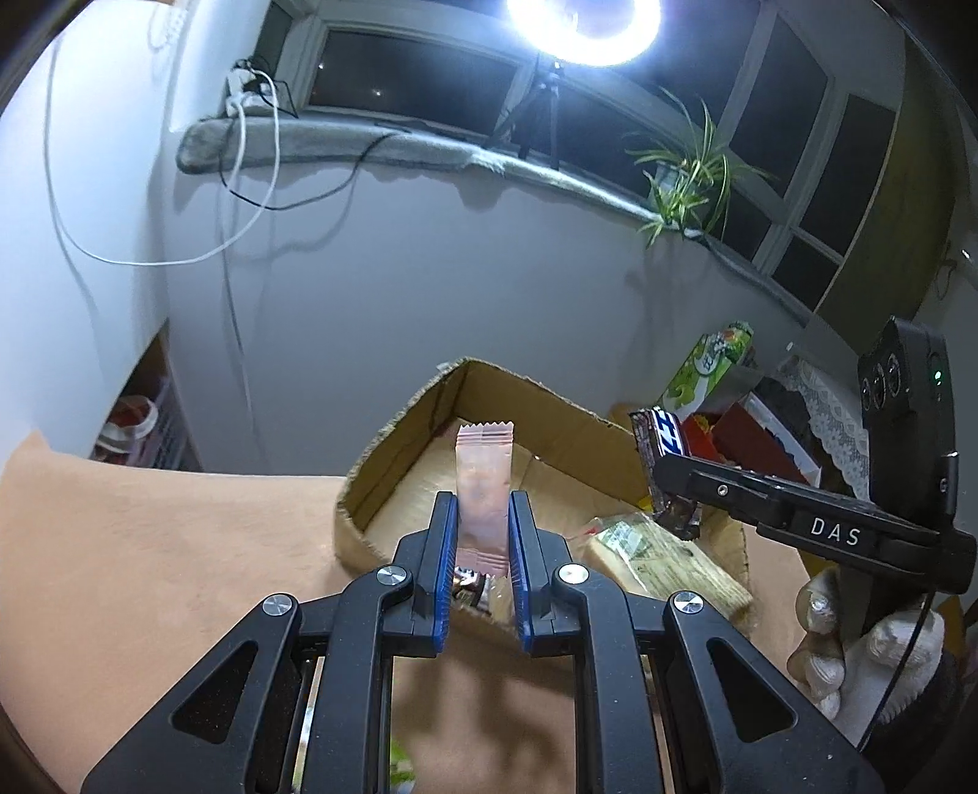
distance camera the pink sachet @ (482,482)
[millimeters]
113 mm
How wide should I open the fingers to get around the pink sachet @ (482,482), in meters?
0.016 m
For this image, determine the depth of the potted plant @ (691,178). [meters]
0.478 m
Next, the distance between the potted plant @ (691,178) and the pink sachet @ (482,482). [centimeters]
65.1 cm
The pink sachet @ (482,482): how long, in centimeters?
4.8 cm
